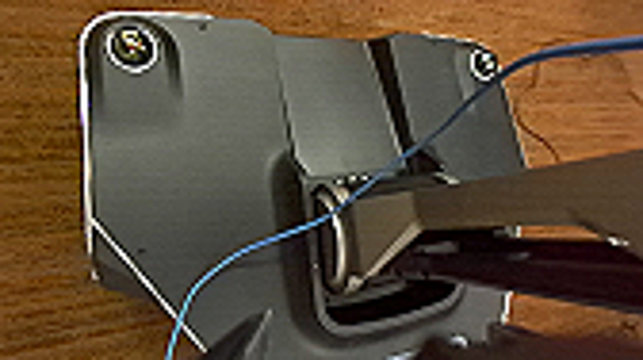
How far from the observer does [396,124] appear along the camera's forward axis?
54.0cm

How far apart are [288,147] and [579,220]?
1.049 ft

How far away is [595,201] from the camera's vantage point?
0.512 ft

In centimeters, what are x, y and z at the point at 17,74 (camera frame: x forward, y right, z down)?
(52.0, -45.5, -15.9)

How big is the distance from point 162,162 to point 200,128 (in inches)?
2.29

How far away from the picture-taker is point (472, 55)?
1.942 ft

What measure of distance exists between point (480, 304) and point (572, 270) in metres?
0.364

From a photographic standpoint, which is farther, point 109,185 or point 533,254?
point 109,185

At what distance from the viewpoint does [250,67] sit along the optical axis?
44.5 centimetres

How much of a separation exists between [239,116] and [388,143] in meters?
0.233

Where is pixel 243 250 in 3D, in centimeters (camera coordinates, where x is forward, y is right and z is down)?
(36.4, -8.2, 7.4)

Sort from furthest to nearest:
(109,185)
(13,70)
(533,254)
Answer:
(13,70) > (109,185) > (533,254)

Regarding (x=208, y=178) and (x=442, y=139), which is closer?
(x=208, y=178)

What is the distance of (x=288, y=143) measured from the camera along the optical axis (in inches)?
17.16

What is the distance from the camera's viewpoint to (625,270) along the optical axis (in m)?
0.161

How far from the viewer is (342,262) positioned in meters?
0.342

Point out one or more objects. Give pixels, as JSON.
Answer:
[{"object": "wood-pattern floor", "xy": [40, 193]}, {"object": "thin blue cable", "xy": [246, 250]}]

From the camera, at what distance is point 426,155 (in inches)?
20.34
